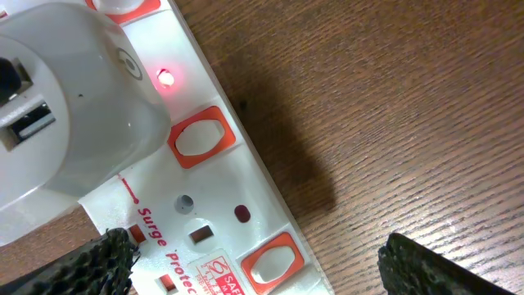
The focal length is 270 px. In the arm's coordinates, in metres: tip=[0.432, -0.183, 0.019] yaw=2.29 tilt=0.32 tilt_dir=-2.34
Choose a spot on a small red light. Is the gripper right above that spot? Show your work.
Small red light: at (166, 78)
Going straight down, the gripper lands at: (259, 238)
Offset right in the image ≈ -0.032 m
Offset up in the image ≈ 0.059 m
Image right, in the arm's axes = (cos(yaw), sin(yaw)) = (cos(2.29), sin(2.29)) = (-0.659, 0.752)
Image up, in the arm's axes = (-sin(yaw), cos(yaw)) = (-0.752, -0.659)
Move = offset right × image right + offset up × image up = -0.032 × (-0.659, 0.752) + 0.059 × (-0.752, -0.659) = (-0.023, -0.063) m
New position = tip + move = (0.432, -0.183) + (-0.023, -0.063) = (0.409, -0.246) m
Distance to move = √((-0.023)² + (-0.063)²) = 0.067 m
Lined up (within 0.02 m)? 0.067 ≥ 0.02, so no
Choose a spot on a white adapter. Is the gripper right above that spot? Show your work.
White adapter: at (74, 106)
Going straight down, the gripper lands at: (259, 238)
Offset right in the image ≈ -0.045 m
Offset up in the image ≈ 0.047 m
Image right, in the arm's axes = (cos(yaw), sin(yaw)) = (cos(2.29), sin(2.29)) = (-0.659, 0.752)
Image up, in the arm's axes = (-sin(yaw), cos(yaw)) = (-0.752, -0.659)
Move = offset right × image right + offset up × image up = -0.045 × (-0.659, 0.752) + 0.047 × (-0.752, -0.659) = (-0.006, -0.065) m
New position = tip + move = (0.432, -0.183) + (-0.006, -0.065) = (0.426, -0.248) m
Distance to move = √((-0.006)² + (-0.065)²) = 0.065 m
Lined up (within 0.02 m)? 0.065 ≥ 0.02, so no
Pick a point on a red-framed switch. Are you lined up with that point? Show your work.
Red-framed switch: at (201, 137)
Going straight down, the gripper lands at: (259, 238)
Offset right in the image ≈ -0.020 m
Offset up in the image ≈ 0.038 m
Image right, in the arm's axes = (cos(yaw), sin(yaw)) = (cos(2.29), sin(2.29)) = (-0.659, 0.752)
Image up, in the arm's axes = (-sin(yaw), cos(yaw)) = (-0.752, -0.659)
Move = offset right × image right + offset up × image up = -0.020 × (-0.659, 0.752) + 0.038 × (-0.752, -0.659) = (-0.015, -0.040) m
New position = tip + move = (0.432, -0.183) + (-0.015, -0.040) = (0.417, -0.223) m
Distance to move = √((-0.015)² + (-0.040)²) = 0.043 m
Lined up (within 0.02 m)? 0.043 ≥ 0.02, so no
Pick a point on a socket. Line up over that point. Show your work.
Socket: at (214, 184)
Going straight down, the gripper lands at: (259, 238)
Offset right in the image ≈ -0.016 m
Offset up in the image ≈ 0.020 m
Image right, in the arm's axes = (cos(yaw), sin(yaw)) = (cos(2.29), sin(2.29)) = (-0.659, 0.752)
Image up, in the arm's axes = (-sin(yaw), cos(yaw)) = (-0.752, -0.659)
Move = offset right × image right + offset up × image up = -0.016 × (-0.659, 0.752) + 0.020 × (-0.752, -0.659) = (-0.004, -0.025) m
New position = tip + move = (0.432, -0.183) + (-0.004, -0.025) = (0.428, -0.208) m
Distance to move = √((-0.004)² + (-0.025)²) = 0.025 m
Lined up already (within 0.02 m)? 0.025 ≥ 0.02, so no
